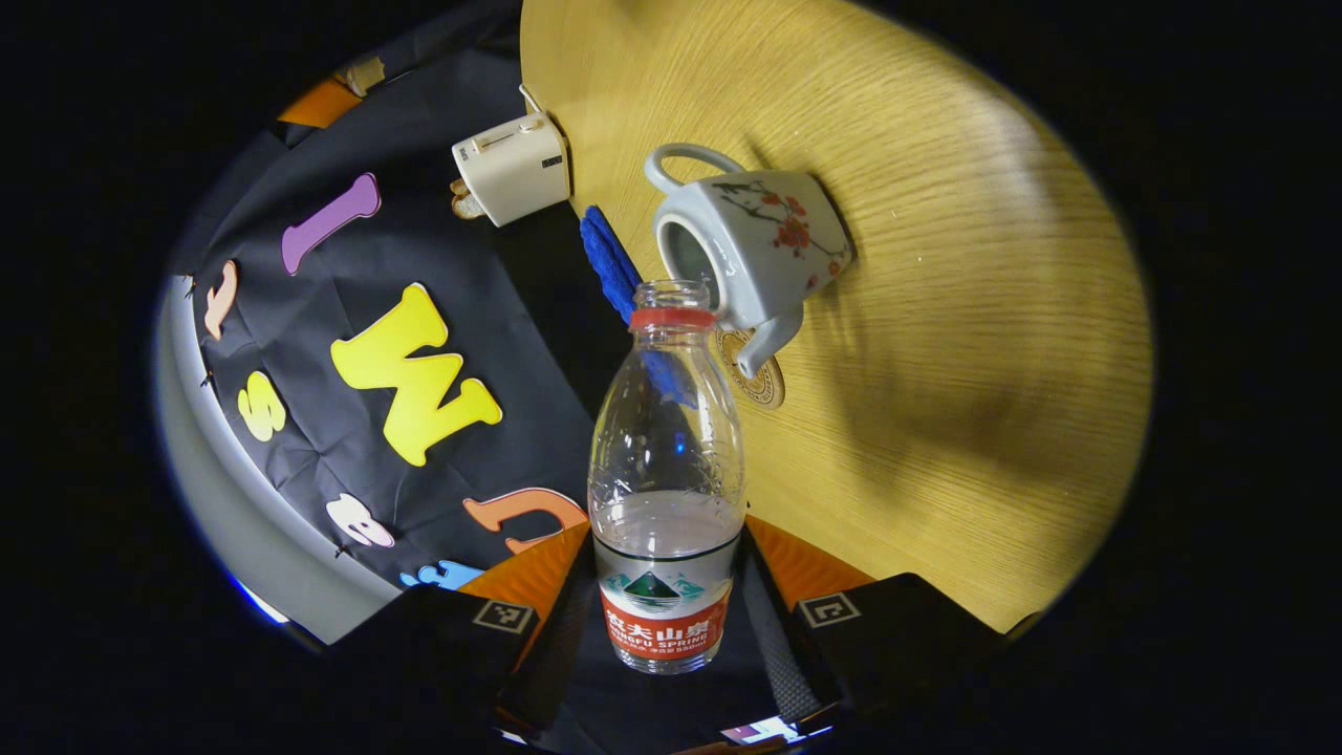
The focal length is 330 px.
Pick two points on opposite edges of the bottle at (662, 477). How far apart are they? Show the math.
Real span ~ 5.0 cm
Endpoints: (588, 477), (742, 477)
Span in the image = 742 - 588 = 154 px
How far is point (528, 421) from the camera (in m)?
0.60
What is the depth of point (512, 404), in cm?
58.3
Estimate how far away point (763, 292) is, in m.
0.12
